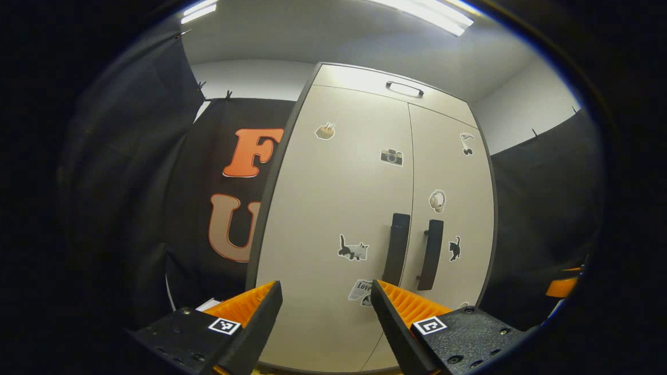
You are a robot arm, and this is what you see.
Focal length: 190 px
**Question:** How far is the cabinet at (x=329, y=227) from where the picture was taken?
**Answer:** 29.0 cm

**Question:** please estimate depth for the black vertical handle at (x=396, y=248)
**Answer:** 25.7 cm

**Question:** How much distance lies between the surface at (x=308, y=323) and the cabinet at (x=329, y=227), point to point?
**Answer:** 20.4 cm

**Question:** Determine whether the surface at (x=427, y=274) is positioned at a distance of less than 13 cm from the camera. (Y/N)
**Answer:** N

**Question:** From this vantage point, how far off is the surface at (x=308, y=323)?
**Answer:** 22.8 cm

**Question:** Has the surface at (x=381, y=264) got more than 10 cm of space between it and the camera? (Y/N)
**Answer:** Y

